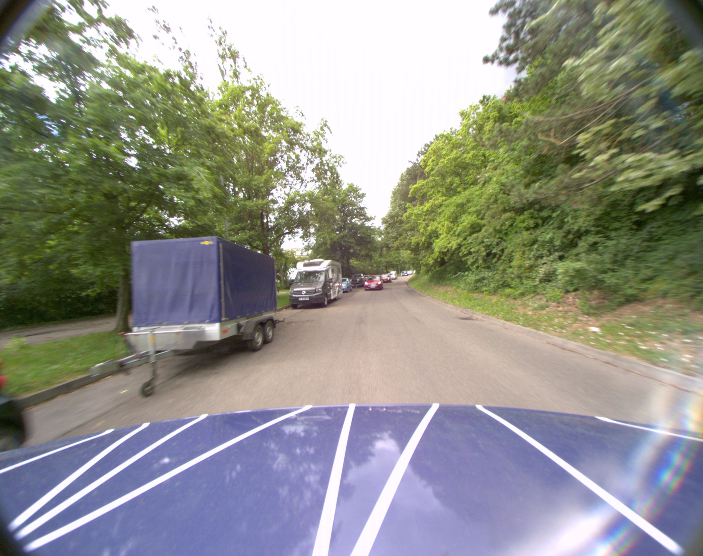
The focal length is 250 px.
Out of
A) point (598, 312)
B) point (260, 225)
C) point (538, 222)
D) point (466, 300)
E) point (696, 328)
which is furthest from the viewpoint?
point (260, 225)

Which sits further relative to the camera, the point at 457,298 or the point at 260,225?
the point at 260,225

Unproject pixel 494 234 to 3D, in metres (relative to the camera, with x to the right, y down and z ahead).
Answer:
(5.99, -1.97, 10.46)

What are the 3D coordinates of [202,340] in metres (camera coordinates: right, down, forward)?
(-2.63, 1.04, 4.32)

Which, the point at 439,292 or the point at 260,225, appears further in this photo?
the point at 260,225

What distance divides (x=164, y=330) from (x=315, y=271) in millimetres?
10515

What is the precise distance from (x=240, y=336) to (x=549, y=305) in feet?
27.7

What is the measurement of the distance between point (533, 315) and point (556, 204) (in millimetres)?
3331

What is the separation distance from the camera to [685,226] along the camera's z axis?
607cm

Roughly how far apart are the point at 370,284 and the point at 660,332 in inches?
899

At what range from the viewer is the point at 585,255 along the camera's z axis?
761cm

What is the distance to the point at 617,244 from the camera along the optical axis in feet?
21.0

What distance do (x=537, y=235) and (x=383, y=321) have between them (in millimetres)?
6466

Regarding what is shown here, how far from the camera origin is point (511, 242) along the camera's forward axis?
997 cm

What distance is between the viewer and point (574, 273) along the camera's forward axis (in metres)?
5.32

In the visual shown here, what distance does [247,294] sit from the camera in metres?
5.70

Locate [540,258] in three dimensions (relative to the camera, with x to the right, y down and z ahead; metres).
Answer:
(6.63, -0.80, 8.74)

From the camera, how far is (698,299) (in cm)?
447

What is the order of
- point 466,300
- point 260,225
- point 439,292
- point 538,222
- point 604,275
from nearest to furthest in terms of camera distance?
1. point 604,275
2. point 538,222
3. point 466,300
4. point 439,292
5. point 260,225

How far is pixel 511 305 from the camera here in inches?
342

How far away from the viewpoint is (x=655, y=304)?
201 inches

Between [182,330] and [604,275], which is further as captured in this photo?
[604,275]

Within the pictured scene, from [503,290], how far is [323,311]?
818cm
